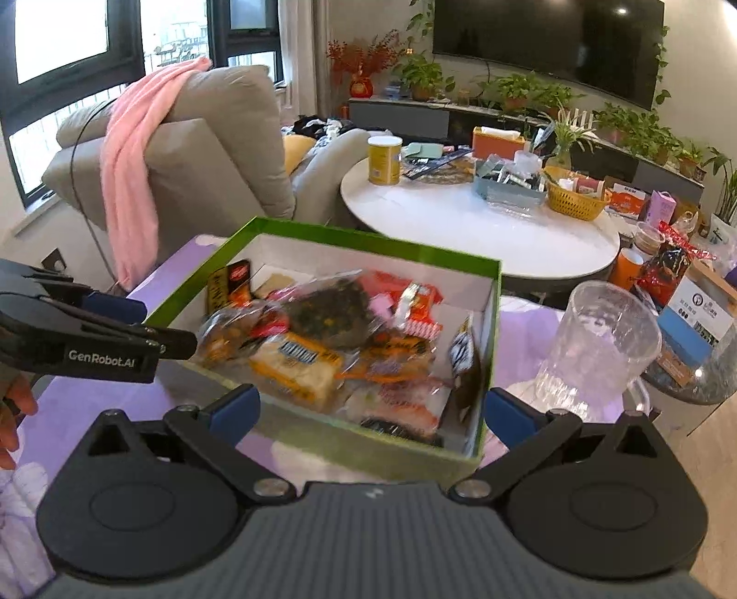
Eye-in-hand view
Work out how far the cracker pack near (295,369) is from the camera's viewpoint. It's 10.0 in away.
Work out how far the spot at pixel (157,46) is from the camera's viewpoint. It's 40.0 in away.
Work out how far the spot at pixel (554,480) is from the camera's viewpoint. It's 2.0 in away.
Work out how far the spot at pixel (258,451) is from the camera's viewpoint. It's 9.4 in away.
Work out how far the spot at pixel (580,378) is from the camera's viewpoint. It's 8.8 in away.
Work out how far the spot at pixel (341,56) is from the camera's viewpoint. It's 74.9 in away.
